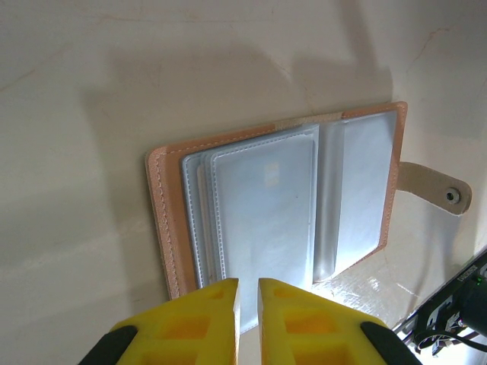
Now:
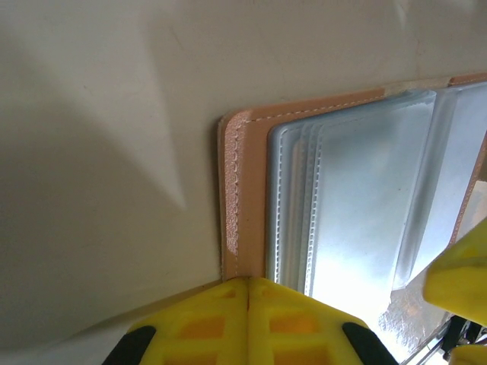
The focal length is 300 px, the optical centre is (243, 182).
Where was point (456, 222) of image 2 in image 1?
[382, 226]
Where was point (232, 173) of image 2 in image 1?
[158, 186]
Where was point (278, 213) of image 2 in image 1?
[193, 212]
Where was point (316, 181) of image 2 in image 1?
[219, 190]
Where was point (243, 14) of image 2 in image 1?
[156, 89]
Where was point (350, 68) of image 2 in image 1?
[246, 113]
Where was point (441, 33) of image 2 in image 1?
[327, 81]
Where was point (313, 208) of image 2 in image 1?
[220, 209]
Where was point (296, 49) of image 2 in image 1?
[198, 105]
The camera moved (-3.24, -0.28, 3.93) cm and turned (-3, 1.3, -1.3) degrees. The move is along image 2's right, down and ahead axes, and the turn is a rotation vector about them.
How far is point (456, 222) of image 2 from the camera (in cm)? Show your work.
In image 1: (382, 226)
Lens distortion: small
With the camera's turn undone = (382, 226) rotated by (3, -1.3, 1.3) degrees = (372, 213)
Shift in x = 372 - 456 = -84 px
Pixels from centre = 372 - 243 = 129 px
Depth = (focal length * move right - pixels from centre * move ahead) / shift = (300 * (-3.24) - 129 * 3.93) / (-84) = (-972 - 506.97) / (-84) = -1478.97 / (-84) = 17.6 cm
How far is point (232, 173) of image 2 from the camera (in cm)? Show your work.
In image 1: (158, 186)
Lens distortion: small
With the camera's turn undone = (158, 186) rotated by (3, -1.3, 1.3) degrees = (151, 168)
Shift in x = 151 - 232 = -81 px
Pixels from centre = 151 - 243 = -92 px
Depth = (focal length * move right - pixels from centre * move ahead) / shift = (300 * (-3.24) - (-92) * 3.93) / (-81) = (-972 - (-361.56)) / (-81) = -610.44 / (-81) = 7.5 cm
